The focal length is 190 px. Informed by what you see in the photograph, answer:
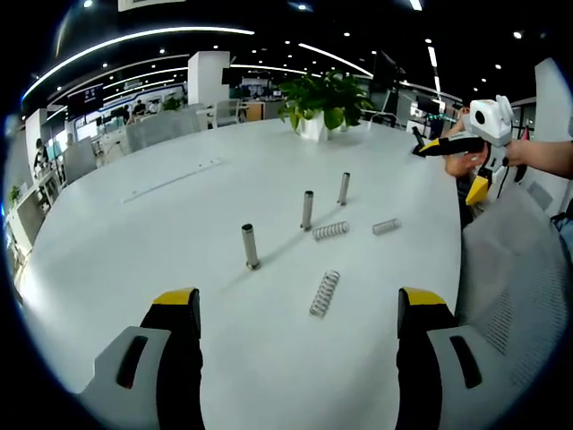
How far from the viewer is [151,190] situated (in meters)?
0.349

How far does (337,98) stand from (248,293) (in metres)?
0.657

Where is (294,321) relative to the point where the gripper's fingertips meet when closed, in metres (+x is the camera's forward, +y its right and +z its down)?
(0.038, -0.004, 0.045)

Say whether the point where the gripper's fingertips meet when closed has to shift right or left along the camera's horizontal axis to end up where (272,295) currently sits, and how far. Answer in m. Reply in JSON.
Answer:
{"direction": "left", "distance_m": 0.025}

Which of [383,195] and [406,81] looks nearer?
[383,195]

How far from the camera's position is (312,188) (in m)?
0.371

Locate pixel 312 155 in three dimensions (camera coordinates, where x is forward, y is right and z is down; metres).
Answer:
(0.551, 0.053, -0.161)

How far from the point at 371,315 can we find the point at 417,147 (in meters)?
0.967

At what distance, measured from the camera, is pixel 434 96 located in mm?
3848

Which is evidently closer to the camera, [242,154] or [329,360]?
[329,360]

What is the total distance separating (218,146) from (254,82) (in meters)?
5.907

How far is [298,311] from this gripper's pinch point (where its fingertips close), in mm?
62

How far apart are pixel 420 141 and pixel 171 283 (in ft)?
3.269

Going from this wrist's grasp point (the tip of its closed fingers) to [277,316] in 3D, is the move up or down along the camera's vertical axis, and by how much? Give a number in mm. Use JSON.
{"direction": "down", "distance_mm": 42}

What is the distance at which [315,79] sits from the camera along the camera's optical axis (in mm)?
601

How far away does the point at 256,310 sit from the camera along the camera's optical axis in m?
0.161

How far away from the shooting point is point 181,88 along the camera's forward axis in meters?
4.212

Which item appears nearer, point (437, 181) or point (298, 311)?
point (298, 311)

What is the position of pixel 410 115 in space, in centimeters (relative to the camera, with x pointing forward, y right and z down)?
(447.0, 353.6, -286.1)

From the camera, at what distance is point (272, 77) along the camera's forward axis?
5.189m

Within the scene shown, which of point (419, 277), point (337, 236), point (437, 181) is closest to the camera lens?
point (419, 277)

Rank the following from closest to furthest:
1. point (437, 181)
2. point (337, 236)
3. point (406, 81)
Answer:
point (337, 236) < point (437, 181) < point (406, 81)

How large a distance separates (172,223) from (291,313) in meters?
0.231

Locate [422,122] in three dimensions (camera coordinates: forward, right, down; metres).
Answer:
(4.010, 3.568, -2.425)

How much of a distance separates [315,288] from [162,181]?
428 millimetres

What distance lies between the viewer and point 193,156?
535 millimetres

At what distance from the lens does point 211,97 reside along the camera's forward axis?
3.997 m
